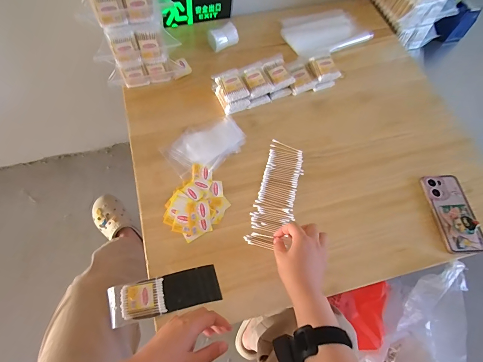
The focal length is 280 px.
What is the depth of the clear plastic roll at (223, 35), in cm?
75.5
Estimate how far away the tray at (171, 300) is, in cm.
50.6
